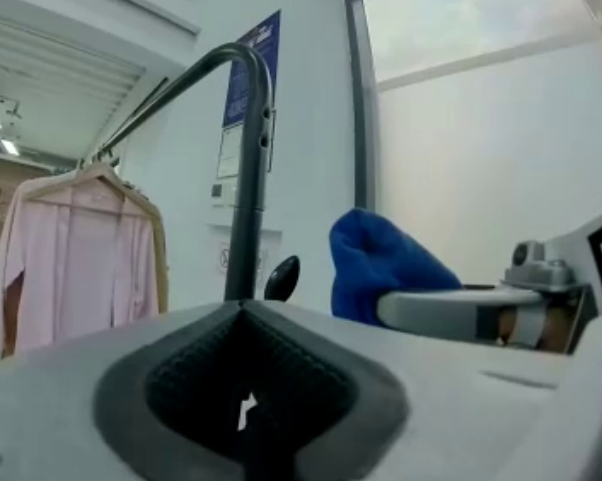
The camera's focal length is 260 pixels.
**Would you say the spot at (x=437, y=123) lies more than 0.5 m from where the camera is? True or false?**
True.

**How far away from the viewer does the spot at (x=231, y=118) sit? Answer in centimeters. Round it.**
About 90 cm.

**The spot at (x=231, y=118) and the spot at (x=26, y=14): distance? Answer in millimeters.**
About 1430 mm.

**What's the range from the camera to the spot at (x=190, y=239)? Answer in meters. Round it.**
About 1.07 m.

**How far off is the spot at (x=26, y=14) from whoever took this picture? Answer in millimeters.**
About 533 mm.

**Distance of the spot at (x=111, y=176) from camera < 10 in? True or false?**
False.

